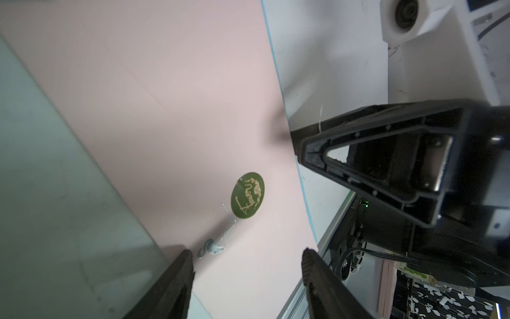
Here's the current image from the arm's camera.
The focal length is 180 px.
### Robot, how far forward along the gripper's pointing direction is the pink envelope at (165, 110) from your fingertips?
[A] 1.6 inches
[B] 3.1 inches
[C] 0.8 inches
[C] 0.8 inches

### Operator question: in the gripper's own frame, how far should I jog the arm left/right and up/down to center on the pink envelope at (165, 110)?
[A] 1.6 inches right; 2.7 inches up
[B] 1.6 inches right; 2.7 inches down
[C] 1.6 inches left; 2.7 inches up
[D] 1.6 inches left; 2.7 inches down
[C] 1.6 inches left; 2.7 inches up

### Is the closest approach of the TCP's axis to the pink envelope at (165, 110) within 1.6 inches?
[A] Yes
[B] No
[B] No

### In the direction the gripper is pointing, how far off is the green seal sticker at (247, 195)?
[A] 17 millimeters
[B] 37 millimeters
[B] 37 millimeters

